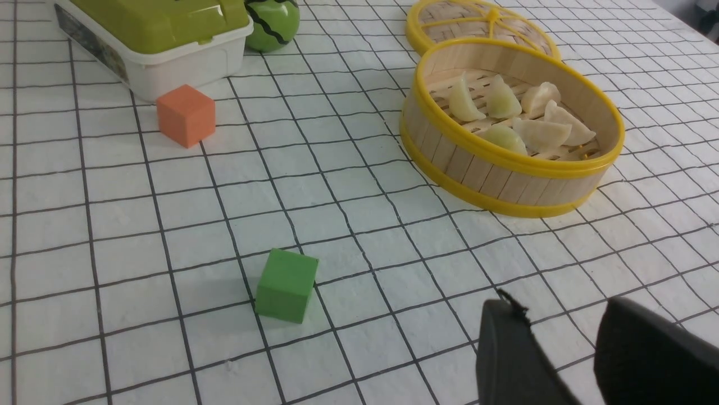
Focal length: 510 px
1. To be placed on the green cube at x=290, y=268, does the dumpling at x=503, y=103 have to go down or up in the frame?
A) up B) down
B)
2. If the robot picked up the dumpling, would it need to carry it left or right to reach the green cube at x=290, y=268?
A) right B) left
B)
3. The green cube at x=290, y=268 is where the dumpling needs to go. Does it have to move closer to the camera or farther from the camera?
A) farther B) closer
B)
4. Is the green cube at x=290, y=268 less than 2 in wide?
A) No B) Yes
B)
